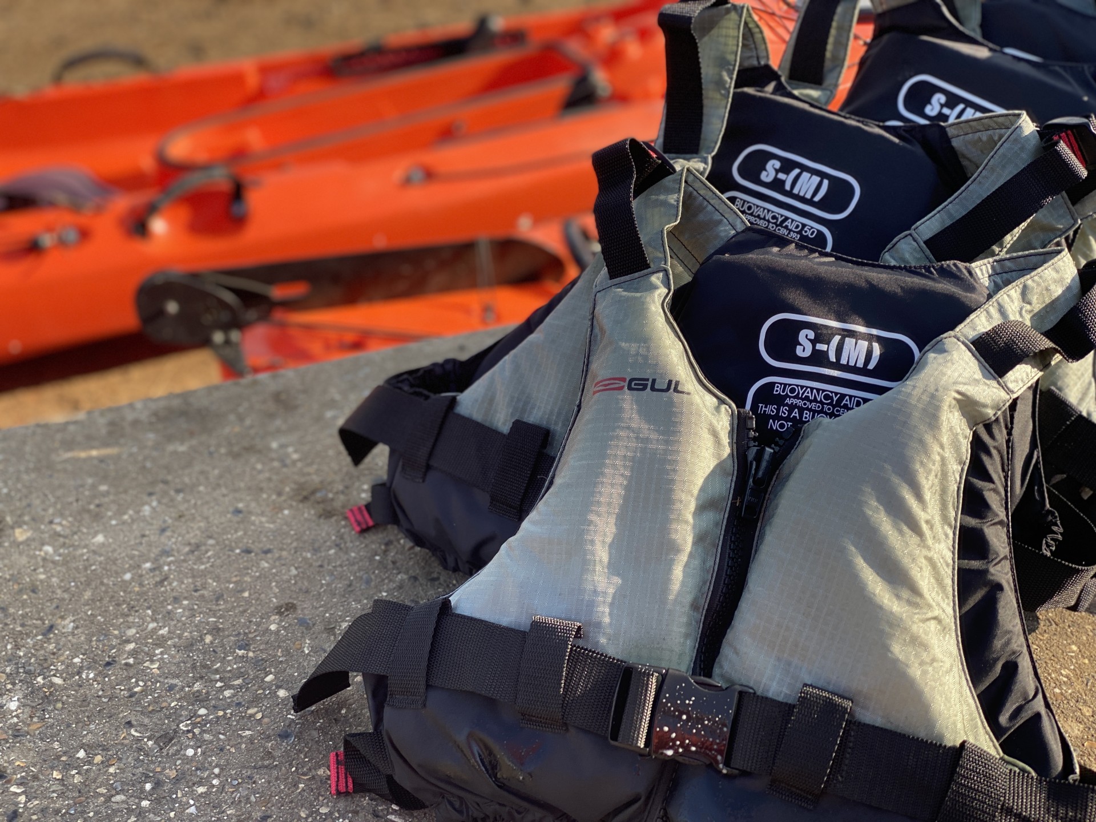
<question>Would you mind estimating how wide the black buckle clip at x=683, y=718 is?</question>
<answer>4.9 cm</answer>
